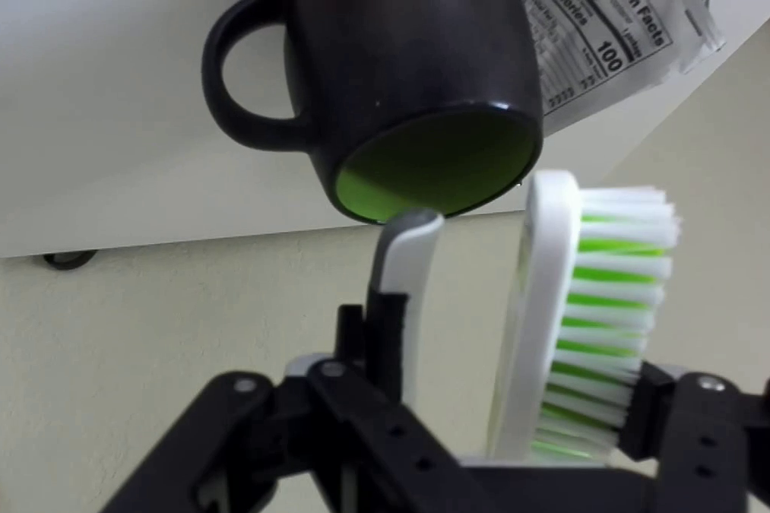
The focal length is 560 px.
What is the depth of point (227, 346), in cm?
46.5
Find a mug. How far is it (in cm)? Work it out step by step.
Pixel: (414, 126)
Opposite edges: (210, 111), (542, 111)
Size in the image = 542 − 210 = 332 px
True size ≈ 12.6 cm
Depth = focal length × true size ÷ size in the image = 560 × 12.6 ÷ 332 = 21.3 cm
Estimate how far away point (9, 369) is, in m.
0.439
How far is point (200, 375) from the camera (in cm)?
45.3
